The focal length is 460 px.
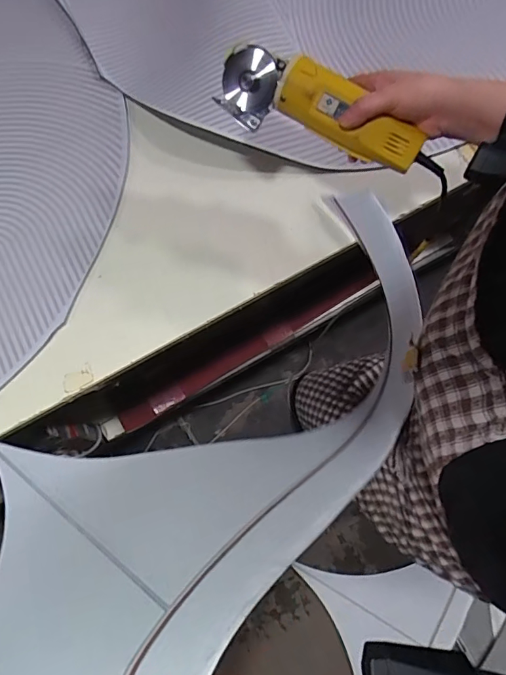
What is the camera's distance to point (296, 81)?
49.7cm

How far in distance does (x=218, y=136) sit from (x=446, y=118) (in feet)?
1.127

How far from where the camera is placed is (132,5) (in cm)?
83.0

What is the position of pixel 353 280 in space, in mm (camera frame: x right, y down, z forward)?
(228, -128, 1030)

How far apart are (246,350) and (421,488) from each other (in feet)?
1.977

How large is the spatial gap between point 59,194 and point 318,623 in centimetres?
94.9

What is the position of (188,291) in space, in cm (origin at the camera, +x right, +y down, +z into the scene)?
(-9.3, -6.5, 65.4)

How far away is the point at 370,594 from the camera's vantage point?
1.173 meters

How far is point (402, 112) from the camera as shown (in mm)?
472

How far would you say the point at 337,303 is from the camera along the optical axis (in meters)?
1.053

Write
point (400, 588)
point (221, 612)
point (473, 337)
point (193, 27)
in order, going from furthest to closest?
1. point (400, 588)
2. point (193, 27)
3. point (221, 612)
4. point (473, 337)

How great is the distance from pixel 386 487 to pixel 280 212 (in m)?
0.416

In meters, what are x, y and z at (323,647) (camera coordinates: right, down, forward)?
(0.141, 0.622, 0.914)

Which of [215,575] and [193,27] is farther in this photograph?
[193,27]

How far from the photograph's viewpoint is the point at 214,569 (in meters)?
0.372

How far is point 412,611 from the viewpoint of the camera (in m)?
1.150

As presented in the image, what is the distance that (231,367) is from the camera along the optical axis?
3.335ft

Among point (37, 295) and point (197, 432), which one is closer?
point (37, 295)

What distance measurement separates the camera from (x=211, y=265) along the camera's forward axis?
0.671m

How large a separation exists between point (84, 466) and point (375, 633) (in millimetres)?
977

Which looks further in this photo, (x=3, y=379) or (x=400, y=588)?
(x=400, y=588)

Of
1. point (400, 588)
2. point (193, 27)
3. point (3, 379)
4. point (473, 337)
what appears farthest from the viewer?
point (400, 588)

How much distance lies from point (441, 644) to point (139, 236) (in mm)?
1184
